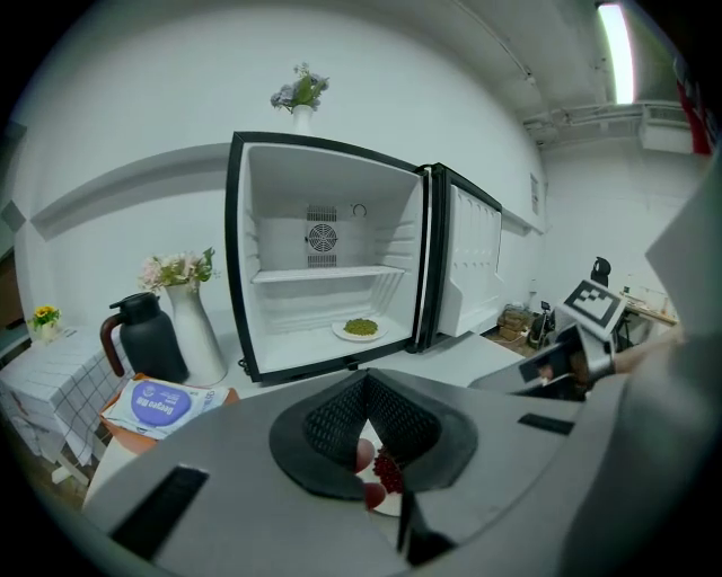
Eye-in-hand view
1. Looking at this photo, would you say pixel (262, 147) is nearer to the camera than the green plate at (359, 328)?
yes
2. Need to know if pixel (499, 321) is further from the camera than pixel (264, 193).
yes
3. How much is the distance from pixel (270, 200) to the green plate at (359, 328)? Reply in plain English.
About 0.429 m, straight-line.
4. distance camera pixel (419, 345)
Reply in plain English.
About 0.439 m from the camera.
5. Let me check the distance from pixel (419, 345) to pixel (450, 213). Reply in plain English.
I get 0.346 m.
